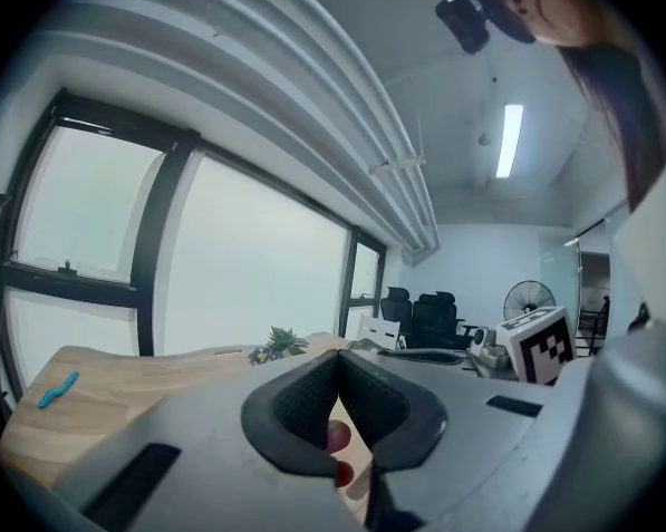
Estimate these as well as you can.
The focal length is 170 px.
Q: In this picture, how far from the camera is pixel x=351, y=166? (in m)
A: 1.21 m.
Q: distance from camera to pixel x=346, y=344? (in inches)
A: 37 in.
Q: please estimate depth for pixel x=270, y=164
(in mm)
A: 949 mm.
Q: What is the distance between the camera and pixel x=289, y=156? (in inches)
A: 34 in.
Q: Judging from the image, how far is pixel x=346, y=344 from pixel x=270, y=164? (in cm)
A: 121 cm.
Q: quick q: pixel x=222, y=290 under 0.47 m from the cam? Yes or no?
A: No.
